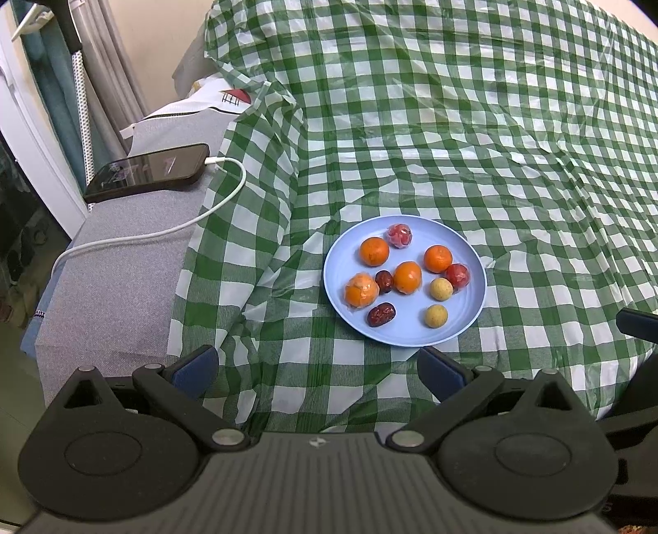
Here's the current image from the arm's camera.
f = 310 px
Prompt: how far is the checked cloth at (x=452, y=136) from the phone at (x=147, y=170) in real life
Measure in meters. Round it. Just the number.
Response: 0.57

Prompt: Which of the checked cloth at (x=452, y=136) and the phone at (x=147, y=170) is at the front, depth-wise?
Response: phone

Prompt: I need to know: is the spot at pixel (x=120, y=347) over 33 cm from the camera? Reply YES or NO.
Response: NO.

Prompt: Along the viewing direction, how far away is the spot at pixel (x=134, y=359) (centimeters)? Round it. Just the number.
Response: 19

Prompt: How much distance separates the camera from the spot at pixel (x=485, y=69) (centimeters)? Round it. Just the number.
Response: 50

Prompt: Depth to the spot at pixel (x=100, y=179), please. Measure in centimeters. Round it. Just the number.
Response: 30

